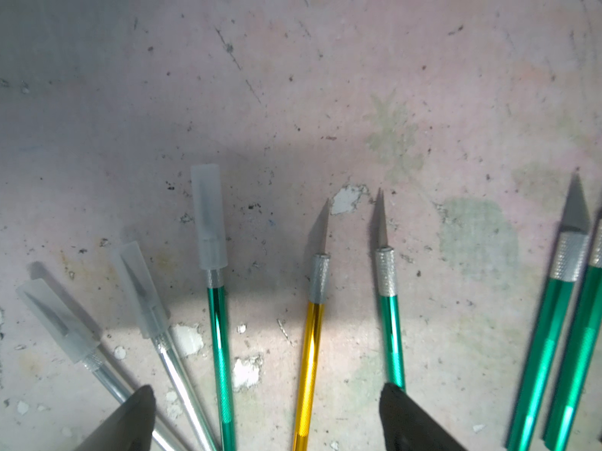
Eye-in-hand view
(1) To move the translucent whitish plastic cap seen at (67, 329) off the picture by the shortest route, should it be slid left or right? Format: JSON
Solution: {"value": "left"}
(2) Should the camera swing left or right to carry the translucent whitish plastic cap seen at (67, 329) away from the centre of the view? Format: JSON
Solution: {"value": "right"}
